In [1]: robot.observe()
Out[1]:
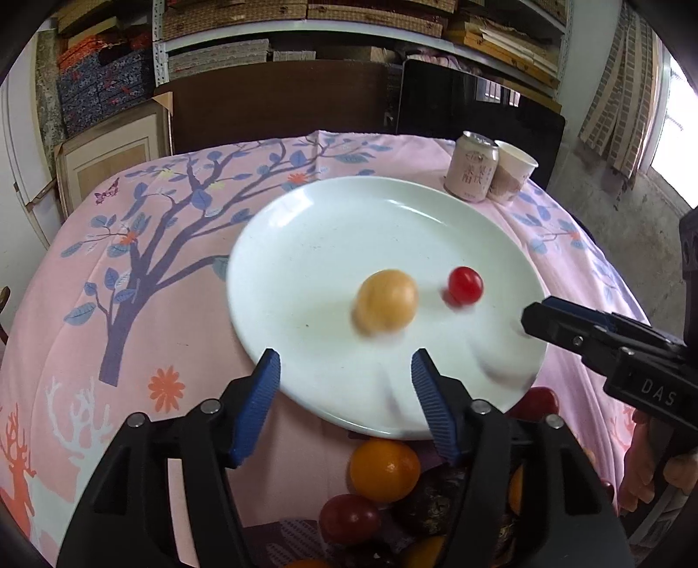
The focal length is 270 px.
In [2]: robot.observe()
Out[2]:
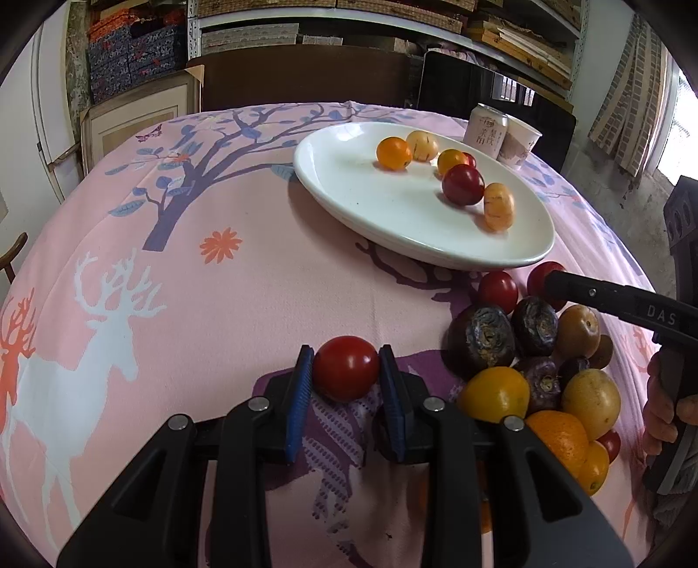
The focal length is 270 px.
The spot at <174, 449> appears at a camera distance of 5.2 cm.
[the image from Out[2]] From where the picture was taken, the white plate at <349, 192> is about 22.2 cm away.
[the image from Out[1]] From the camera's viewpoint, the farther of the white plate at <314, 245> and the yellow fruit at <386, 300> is the white plate.
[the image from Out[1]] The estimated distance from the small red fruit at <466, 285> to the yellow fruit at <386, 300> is 7.4 cm.
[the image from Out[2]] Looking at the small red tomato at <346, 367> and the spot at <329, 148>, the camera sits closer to the small red tomato at <346, 367>.
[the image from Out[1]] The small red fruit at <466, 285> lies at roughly 18.8 cm from the camera.
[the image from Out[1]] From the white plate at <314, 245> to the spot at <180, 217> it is 16.6 cm.
